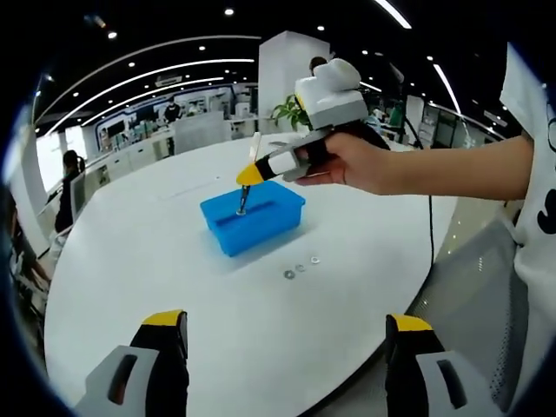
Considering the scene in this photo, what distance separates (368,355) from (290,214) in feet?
0.85

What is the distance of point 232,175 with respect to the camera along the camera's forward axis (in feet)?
1.85

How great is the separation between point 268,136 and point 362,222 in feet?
3.10

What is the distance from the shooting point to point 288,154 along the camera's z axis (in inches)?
7.32

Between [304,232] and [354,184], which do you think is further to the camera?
[304,232]

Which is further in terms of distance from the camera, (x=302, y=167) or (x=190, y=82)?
(x=190, y=82)

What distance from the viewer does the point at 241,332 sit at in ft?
0.64

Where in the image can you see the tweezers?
[244, 198]

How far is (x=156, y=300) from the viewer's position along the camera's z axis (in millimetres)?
214

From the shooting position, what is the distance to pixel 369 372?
5.76 inches

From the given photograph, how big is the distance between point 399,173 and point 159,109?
5682mm

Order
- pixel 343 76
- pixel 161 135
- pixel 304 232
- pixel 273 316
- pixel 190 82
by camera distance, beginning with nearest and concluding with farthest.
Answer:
pixel 343 76, pixel 273 316, pixel 304 232, pixel 161 135, pixel 190 82

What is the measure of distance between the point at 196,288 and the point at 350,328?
0.22 m

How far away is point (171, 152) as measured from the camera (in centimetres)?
287.9

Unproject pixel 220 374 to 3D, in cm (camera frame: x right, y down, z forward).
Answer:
(-7.7, 17.0, 14.7)

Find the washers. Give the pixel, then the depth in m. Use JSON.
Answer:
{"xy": [301, 268], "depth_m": 0.278}

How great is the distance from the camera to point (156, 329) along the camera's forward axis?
6.3 cm

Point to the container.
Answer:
[253, 218]

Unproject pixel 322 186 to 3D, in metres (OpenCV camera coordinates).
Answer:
(0.098, -0.110, 0.504)

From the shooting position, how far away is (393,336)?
7.0 cm
